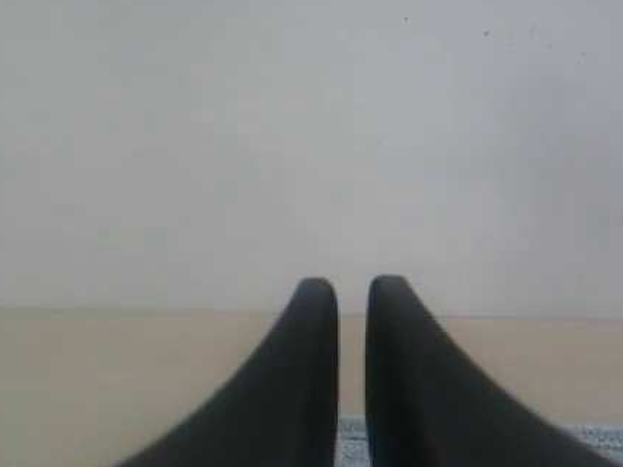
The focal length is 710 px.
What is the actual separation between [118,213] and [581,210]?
44.5 centimetres

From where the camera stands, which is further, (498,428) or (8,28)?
(8,28)

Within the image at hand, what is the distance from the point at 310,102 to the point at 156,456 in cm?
60.1

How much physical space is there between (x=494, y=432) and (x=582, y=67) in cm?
62.5

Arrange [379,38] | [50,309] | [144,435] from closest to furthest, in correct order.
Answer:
[144,435], [379,38], [50,309]

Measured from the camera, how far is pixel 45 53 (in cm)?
64.9

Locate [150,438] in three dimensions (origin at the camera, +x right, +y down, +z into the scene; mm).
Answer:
(-114, 145, 537)

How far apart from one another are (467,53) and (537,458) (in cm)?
60.4

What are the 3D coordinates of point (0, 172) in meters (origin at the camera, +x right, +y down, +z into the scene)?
(-0.291, -0.059, 0.693)

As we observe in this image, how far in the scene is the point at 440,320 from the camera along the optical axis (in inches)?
28.19

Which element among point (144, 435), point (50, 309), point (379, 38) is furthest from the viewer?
point (50, 309)

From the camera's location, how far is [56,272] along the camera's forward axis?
28.71 inches

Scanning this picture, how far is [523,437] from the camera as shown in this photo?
0.071 m

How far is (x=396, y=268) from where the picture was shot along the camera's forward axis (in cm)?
71.0

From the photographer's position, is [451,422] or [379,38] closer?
[451,422]

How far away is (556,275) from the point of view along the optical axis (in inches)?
27.77

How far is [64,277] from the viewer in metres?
0.730

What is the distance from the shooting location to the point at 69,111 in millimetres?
668

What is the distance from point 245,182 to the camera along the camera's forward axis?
68.4 centimetres

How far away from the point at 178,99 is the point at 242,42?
0.262 ft

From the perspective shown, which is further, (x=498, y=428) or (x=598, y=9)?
(x=598, y=9)

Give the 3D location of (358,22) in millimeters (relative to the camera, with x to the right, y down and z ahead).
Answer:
(42, -188, 624)

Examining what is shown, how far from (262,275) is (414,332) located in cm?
62.7
